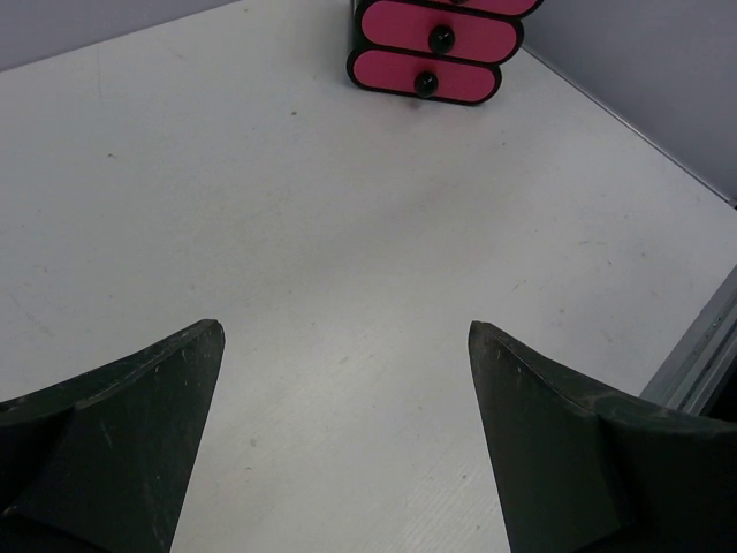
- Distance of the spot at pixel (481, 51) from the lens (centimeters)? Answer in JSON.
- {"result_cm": 52.1}
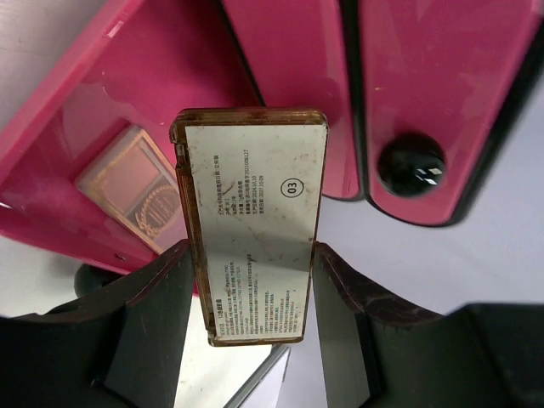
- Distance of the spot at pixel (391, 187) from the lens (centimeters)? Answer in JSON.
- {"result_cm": 15.4}
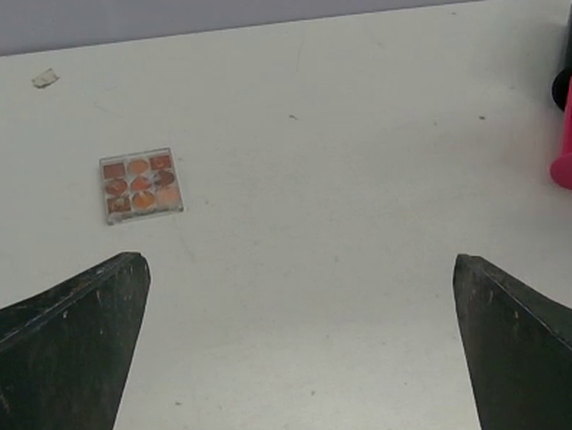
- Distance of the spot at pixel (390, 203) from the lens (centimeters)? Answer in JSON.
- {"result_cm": 51.8}
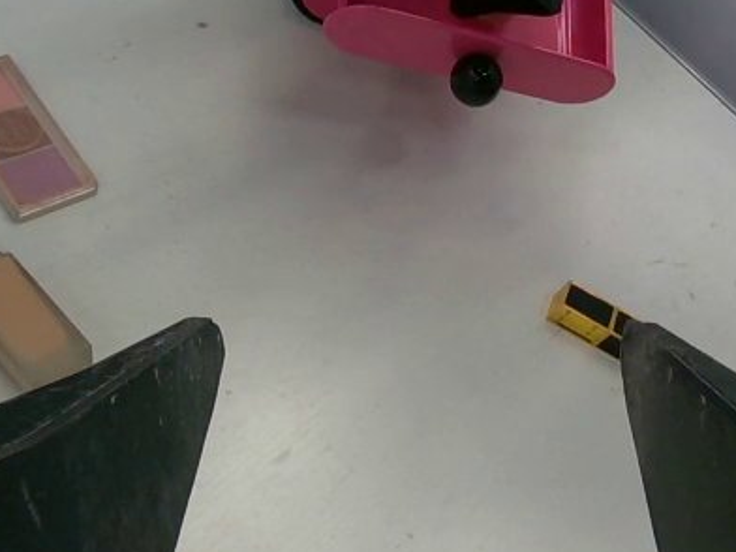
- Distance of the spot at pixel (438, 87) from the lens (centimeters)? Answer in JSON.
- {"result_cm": 56.4}
